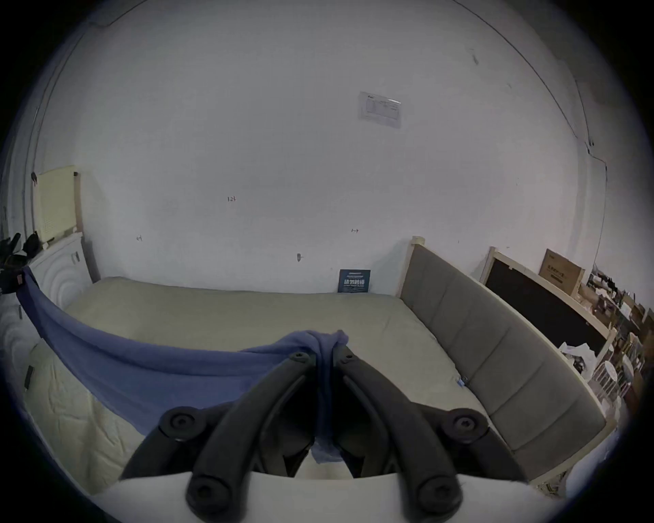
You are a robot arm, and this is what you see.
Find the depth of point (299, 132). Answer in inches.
Maybe 29.0 in.
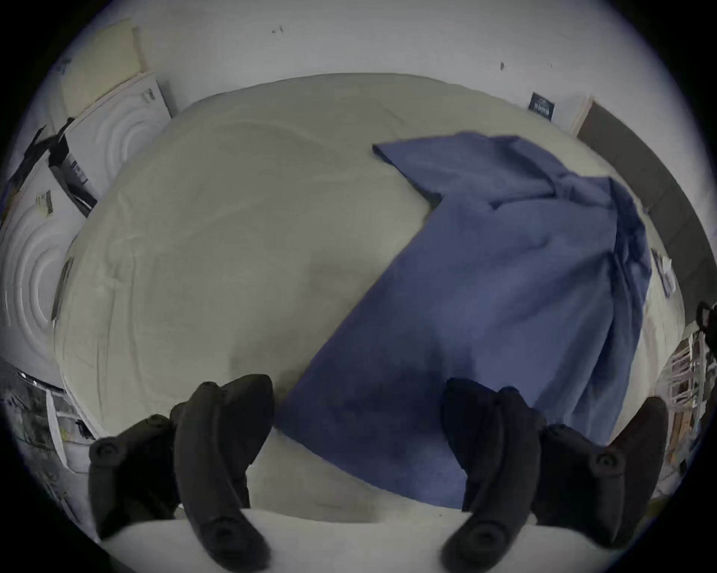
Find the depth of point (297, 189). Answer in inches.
Maybe 6.6 in.
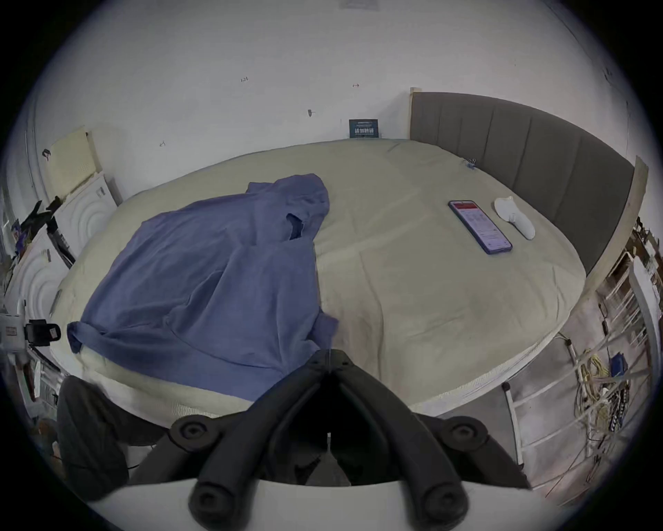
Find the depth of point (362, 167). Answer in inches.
Maybe 21.8 in.
